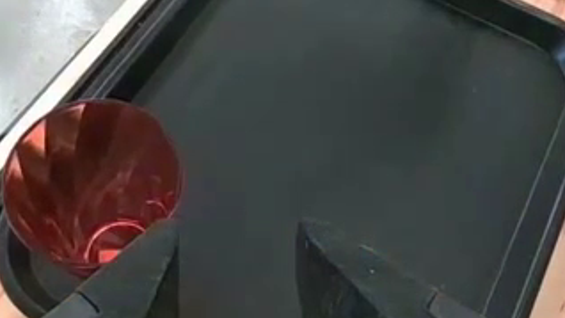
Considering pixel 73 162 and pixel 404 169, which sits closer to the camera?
pixel 73 162

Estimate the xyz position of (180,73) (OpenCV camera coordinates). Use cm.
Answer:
(-8.9, -7.3, 48.8)

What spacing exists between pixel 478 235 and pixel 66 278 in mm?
313

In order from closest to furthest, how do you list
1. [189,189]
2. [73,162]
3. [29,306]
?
[73,162], [29,306], [189,189]

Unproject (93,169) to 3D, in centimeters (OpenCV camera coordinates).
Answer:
(-11.1, 0.6, 32.5)

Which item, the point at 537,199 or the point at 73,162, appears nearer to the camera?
the point at 73,162

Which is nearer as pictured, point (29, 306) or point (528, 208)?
point (29, 306)

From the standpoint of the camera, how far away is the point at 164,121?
466 mm

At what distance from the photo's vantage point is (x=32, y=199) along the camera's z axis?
0.925 ft

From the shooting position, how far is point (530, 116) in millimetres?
527

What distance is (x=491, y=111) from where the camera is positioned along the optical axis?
1.716ft

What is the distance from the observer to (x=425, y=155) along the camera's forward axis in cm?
49.4

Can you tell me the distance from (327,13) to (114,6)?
1189mm

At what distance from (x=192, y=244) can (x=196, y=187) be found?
0.046 m

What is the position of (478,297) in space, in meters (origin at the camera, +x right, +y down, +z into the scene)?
(0.140, 0.101, 0.447)

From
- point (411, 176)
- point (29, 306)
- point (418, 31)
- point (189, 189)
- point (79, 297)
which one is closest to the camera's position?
point (79, 297)

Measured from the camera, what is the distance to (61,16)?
5.023 feet

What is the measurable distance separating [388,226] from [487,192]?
90mm

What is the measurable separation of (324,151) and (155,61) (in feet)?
0.531

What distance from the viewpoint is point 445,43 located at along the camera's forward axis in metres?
0.548

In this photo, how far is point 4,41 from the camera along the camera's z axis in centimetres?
146.9

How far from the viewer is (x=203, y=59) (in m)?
0.498

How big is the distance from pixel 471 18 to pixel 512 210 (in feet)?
0.621
